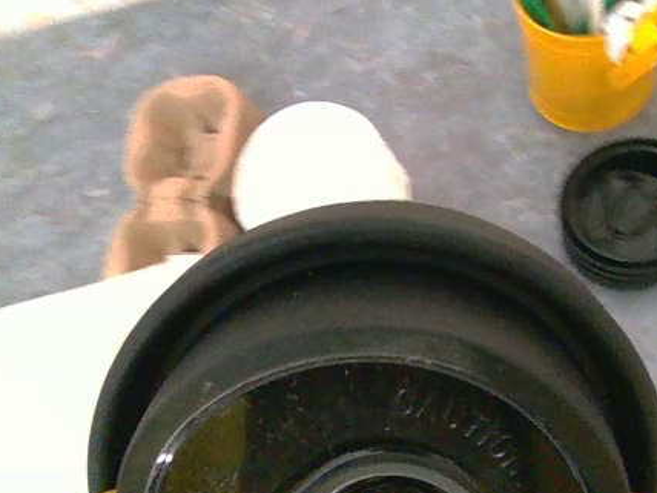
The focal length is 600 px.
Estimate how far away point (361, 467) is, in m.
0.078
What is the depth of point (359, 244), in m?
0.083
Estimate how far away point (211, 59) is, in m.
0.587
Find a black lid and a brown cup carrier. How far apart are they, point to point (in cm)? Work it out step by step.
Black lid: at (636, 198), depth ≈ 38.4 cm
Brown cup carrier: at (192, 123), depth ≈ 52.4 cm
Difference across the image ≈ 34.2 cm
Depth difference = 52.4 − 38.4 = 14.0 cm
Straight-line distance = √(difference across the image² + depth difference²) = √(34.2² + 14.0²) = 37.0 cm
